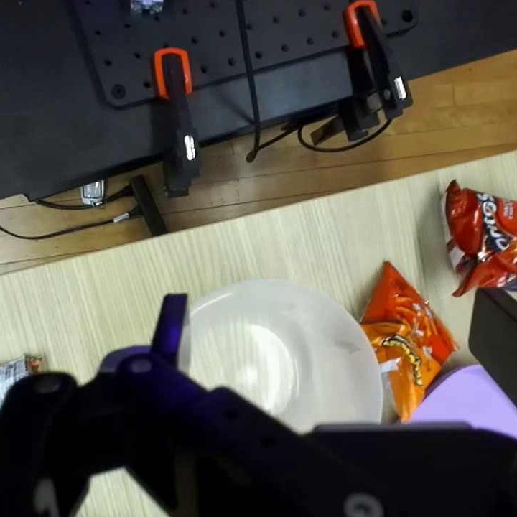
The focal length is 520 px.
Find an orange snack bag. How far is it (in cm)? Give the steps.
Location: (411, 337)
Edges: (381, 270), (429, 384)
Apparent span = sqrt((429 - 381)**2 + (384 - 270)**2) = 124 px
True span ~ 11.8 cm
Distance from the camera = focal length * true span / apparent span = 520 * 11.8 / 124 = 49.5 cm
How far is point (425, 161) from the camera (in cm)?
134.2
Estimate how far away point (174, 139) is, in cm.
43.0
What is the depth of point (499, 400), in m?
0.563
